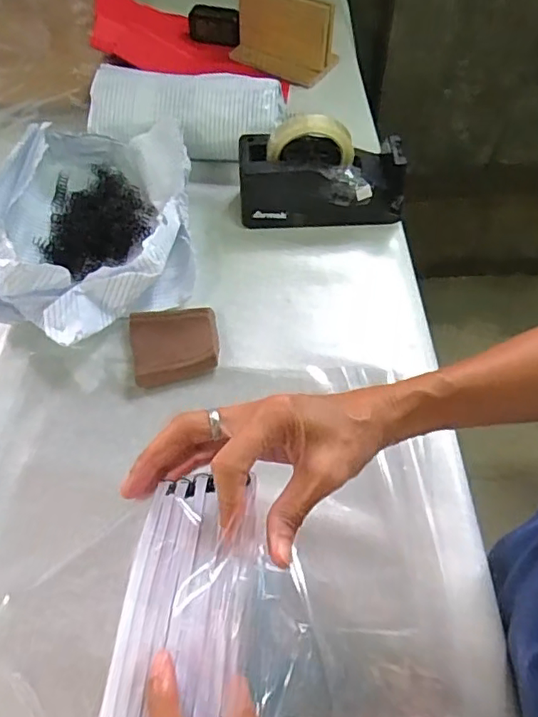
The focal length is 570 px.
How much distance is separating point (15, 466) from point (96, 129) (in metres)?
0.433

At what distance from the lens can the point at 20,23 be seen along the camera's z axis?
0.791 meters

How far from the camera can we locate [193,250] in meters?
0.645

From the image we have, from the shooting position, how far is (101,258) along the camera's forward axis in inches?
27.10

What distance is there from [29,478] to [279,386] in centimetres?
25.6

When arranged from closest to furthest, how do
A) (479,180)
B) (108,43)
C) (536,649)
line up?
(536,649)
(108,43)
(479,180)

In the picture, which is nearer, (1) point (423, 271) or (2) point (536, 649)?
(2) point (536, 649)

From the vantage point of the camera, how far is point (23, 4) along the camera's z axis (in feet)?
2.661

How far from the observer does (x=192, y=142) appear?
73.0 cm

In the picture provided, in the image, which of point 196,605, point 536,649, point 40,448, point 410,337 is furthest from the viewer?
point 410,337

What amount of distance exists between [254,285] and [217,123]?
233 mm

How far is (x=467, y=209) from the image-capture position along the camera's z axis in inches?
65.26

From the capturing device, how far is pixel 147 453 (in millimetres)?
333

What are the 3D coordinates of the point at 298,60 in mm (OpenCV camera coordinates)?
(48, -486, 884)

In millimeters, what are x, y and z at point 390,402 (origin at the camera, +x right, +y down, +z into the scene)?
(75, 26, 356)

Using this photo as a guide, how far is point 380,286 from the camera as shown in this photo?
26.60 inches

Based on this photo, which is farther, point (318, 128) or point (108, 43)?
point (108, 43)

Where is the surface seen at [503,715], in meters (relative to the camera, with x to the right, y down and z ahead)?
(0.172, 0.260, 0.446)

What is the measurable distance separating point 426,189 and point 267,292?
1.121 m

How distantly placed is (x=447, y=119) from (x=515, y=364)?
1.288m

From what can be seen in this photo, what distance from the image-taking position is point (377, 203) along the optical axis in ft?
2.256

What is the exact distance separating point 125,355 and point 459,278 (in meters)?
1.429

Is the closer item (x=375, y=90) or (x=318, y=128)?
(x=318, y=128)
